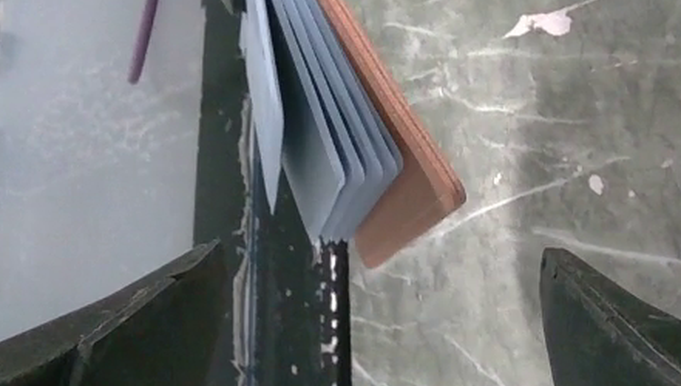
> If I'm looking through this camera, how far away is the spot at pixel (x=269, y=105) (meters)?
approx. 0.155 meters
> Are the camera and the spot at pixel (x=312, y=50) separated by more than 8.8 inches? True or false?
false
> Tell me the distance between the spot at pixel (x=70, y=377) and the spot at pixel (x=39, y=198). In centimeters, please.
approx. 56.5 centimeters
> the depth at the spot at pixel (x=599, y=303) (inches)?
approx. 4.1 inches
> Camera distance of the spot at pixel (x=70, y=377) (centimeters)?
approx. 8.6 centimeters
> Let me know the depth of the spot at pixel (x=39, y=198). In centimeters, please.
approx. 60.4 centimeters
